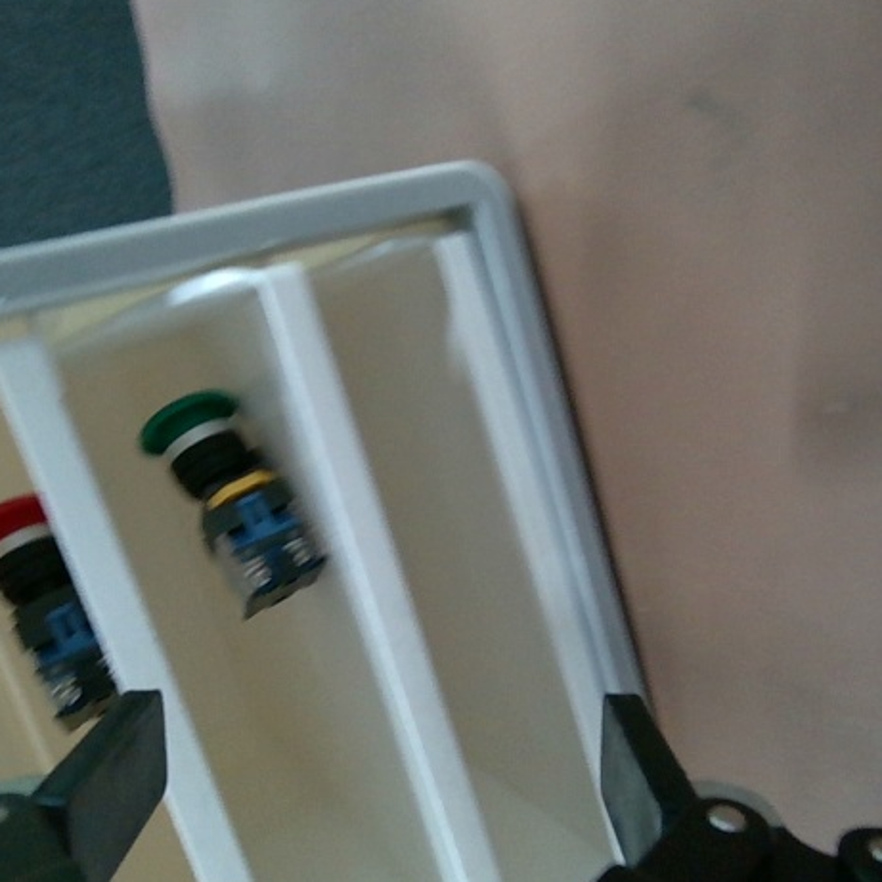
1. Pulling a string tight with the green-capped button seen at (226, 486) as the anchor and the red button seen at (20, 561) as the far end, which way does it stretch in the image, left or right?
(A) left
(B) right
(A)
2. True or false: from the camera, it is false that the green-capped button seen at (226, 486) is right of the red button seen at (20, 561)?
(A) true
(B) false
(B)
